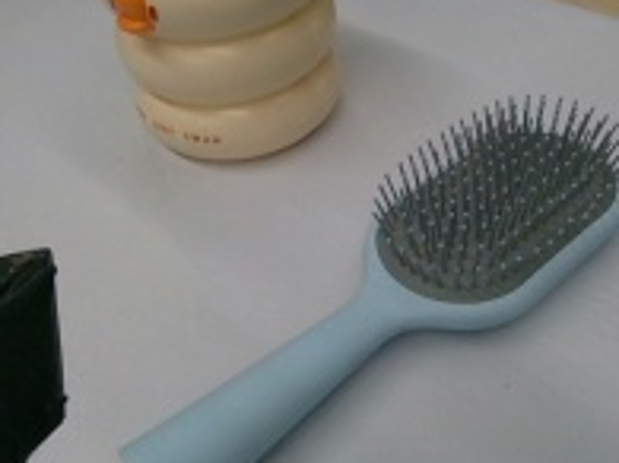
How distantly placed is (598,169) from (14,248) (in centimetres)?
24.9

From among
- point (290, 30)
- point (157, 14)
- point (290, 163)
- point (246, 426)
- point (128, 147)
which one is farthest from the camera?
point (128, 147)

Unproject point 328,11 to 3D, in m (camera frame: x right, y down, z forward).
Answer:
(0.009, -0.099, 0.307)

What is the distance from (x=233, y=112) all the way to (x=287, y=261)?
7.3 cm

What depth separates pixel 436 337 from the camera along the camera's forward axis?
9.92 inches

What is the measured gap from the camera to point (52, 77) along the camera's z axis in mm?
403

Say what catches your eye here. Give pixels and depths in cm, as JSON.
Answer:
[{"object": "light blue hairbrush", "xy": [423, 277], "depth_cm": 24.4}]

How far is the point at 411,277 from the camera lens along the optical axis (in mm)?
246

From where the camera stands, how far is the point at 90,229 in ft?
1.021

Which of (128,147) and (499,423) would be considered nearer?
(499,423)

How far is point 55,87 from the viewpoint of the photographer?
0.395m

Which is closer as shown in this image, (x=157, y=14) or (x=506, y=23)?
(x=157, y=14)

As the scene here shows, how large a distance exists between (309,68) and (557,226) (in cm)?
12.9

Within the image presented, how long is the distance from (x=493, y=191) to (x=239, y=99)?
0.116 metres

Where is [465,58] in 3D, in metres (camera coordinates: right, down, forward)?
(0.085, -0.095, 0.374)

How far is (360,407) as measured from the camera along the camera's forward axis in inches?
9.29

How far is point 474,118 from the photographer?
336 mm

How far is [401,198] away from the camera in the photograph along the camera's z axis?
271 mm
